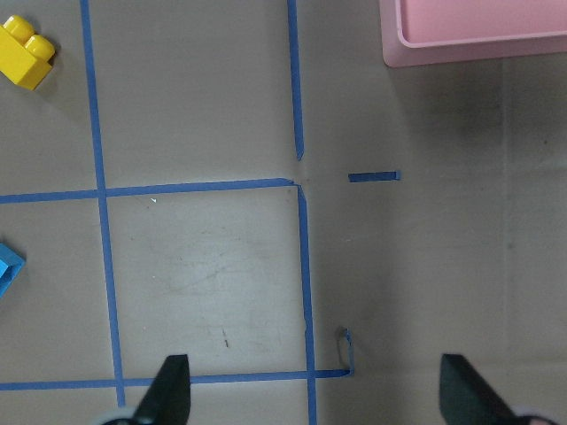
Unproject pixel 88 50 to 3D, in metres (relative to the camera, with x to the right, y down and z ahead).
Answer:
(-0.232, -0.193, 0.481)

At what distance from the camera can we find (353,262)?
1.624 ft

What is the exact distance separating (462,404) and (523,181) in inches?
16.97

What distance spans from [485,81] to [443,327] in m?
0.294

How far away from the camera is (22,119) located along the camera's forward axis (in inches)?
19.28

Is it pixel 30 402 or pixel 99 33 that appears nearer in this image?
pixel 99 33

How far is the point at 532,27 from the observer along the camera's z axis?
465 mm

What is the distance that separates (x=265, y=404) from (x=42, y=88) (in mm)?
468

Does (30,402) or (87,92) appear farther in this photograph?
(30,402)

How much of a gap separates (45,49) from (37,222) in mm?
203

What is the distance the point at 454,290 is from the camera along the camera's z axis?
1.623ft

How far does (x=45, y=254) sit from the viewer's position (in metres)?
0.503

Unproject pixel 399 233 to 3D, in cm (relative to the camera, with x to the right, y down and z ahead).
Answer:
(13.5, 2.3, 49.1)

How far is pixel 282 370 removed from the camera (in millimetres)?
508

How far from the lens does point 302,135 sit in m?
0.484

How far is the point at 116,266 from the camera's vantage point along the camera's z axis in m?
0.502

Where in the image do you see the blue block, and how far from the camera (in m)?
(7, 270), 0.491 m

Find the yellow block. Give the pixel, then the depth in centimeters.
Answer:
(27, 52), 45.3 centimeters
